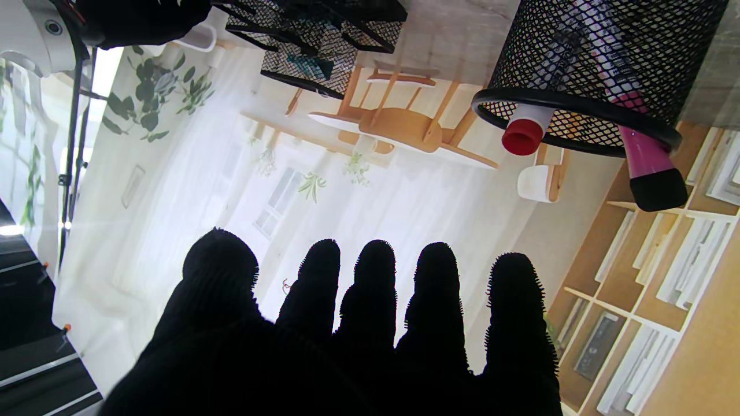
Query: Check which of the spot at pixel column 28, row 45 and the spot at pixel column 712, row 52 is farther from the camera.
Result: The spot at pixel column 28, row 45.
Query: So which is further, the spot at pixel column 231, row 152 or the spot at pixel column 469, row 171?
Result: The spot at pixel column 231, row 152.
Query: Please tell me whether the spot at pixel column 340, row 41 or the spot at pixel column 404, row 282 is farther from the camera.
Result: The spot at pixel column 404, row 282.
Query: If I'm looking through this camera, how far away is the spot at pixel column 30, row 319? A rough figure will do.
Result: 213 cm.
Query: Distance between the spot at pixel column 469, row 171 and the spot at pixel column 712, row 52 please
A rough figure will do.
Result: 26 cm.
Query: Give me the direct distance from the spot at pixel column 28, row 45 to the spot at pixel column 404, row 282. A rough figure will do.
Result: 48 cm.
